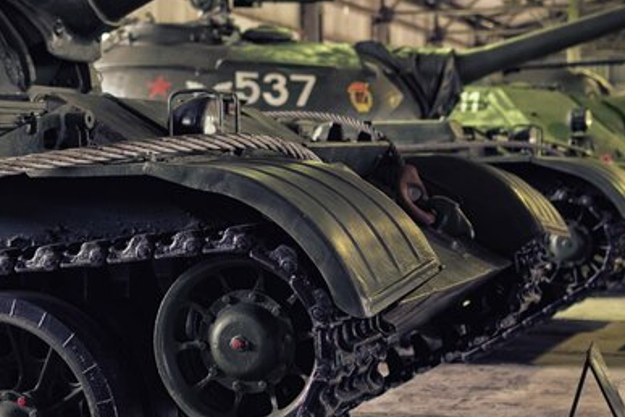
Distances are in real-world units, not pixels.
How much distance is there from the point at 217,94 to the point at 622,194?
4.49 meters

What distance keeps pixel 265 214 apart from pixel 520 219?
3268 millimetres

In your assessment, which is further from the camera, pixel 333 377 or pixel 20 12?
pixel 20 12

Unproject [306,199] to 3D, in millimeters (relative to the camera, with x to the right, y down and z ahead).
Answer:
(-20, -28, 4680)

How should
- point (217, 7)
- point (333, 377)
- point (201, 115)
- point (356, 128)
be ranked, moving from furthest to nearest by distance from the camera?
1. point (217, 7)
2. point (356, 128)
3. point (201, 115)
4. point (333, 377)

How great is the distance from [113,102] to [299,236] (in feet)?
5.09

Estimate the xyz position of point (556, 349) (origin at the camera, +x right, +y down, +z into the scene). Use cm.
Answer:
(170, 99, 1055)

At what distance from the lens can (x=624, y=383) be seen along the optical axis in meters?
8.90

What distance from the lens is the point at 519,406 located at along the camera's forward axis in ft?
26.8

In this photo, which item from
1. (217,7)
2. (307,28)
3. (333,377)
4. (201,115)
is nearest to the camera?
(333,377)

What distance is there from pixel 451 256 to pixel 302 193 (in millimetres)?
2026

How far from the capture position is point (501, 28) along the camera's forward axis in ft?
139

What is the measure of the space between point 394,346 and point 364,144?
0.97 m

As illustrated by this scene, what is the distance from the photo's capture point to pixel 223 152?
5321 millimetres

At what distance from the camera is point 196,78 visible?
10.4 meters

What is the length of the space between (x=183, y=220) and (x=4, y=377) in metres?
0.88

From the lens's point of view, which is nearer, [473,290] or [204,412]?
[204,412]

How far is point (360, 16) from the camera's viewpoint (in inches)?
1336

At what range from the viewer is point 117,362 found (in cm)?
494

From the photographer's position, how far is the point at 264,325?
475 centimetres

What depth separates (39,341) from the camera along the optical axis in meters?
5.24

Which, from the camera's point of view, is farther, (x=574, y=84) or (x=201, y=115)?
(x=574, y=84)

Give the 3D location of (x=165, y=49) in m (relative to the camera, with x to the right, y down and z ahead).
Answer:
(-1.02, -1.11, 10.48)
